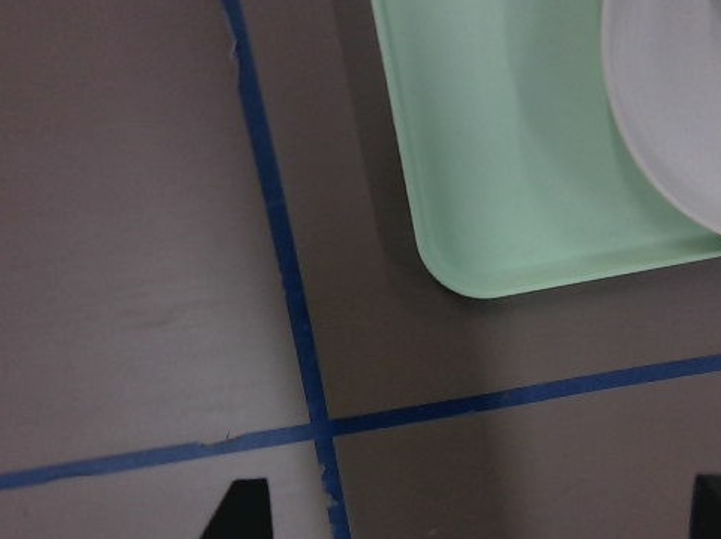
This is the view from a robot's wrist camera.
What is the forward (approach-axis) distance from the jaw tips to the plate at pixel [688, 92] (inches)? 8.3 in along the approach axis.
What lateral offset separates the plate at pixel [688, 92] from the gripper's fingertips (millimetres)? Maybe 110 mm to the right.
